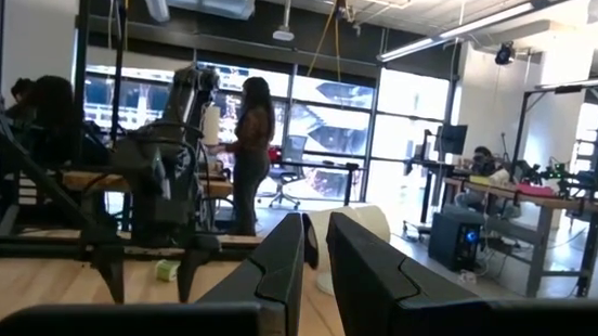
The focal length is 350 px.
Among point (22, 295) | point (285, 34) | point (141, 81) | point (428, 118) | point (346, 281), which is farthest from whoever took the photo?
point (428, 118)

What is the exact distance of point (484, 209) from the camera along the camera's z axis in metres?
3.458

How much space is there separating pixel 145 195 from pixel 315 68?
13.994 ft

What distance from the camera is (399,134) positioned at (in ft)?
15.744

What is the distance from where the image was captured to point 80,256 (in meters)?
0.654

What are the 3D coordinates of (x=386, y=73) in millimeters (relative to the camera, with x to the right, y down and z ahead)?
(1149, -1254, 4722)

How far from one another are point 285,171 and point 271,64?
1.343m

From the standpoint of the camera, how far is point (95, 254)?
429 millimetres

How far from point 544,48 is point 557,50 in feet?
0.491

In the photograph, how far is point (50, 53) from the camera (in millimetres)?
2991

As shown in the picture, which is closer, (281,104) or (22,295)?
(22,295)

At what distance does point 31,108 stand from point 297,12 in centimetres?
344.5

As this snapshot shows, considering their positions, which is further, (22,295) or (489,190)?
(489,190)

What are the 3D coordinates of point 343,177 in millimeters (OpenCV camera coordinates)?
(574, 118, 4579)

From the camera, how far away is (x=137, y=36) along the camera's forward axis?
13.139 ft

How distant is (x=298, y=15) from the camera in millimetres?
4404

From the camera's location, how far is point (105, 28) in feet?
11.625

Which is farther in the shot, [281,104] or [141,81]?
[281,104]

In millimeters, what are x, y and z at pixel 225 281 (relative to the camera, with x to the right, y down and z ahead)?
(-14, 21, 65)

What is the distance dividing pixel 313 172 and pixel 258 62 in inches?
60.29

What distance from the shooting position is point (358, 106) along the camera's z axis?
4666mm

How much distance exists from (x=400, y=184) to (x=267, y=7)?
9.363ft

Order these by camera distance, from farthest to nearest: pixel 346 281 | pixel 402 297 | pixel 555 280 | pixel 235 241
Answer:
pixel 555 280 → pixel 235 241 → pixel 346 281 → pixel 402 297
